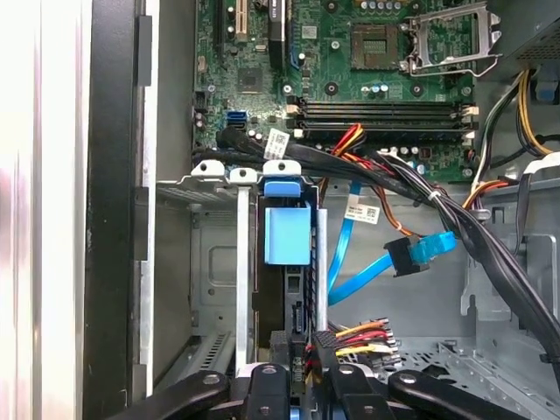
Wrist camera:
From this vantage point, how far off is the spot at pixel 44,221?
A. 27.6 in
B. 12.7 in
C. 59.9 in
B.
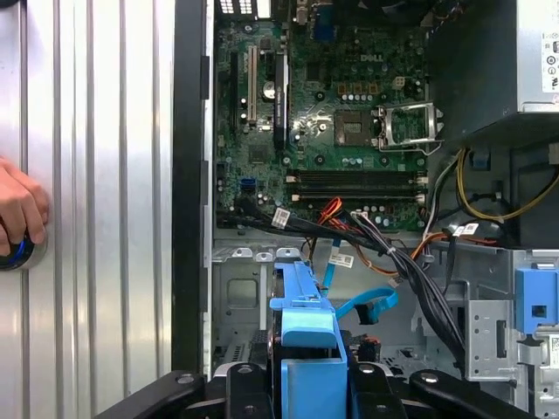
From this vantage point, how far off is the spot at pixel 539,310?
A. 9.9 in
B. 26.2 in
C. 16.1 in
A.
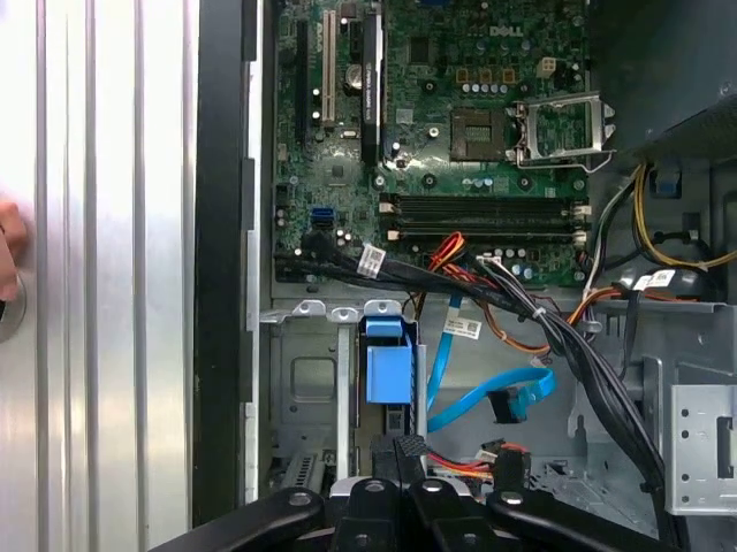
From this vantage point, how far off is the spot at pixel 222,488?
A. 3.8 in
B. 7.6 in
B.
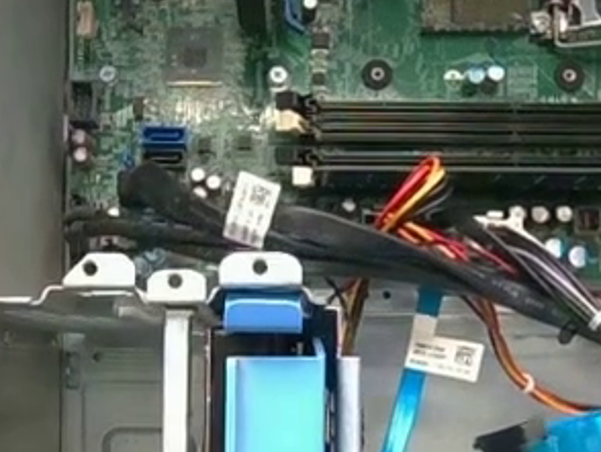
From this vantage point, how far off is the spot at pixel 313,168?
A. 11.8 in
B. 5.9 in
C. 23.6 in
A.
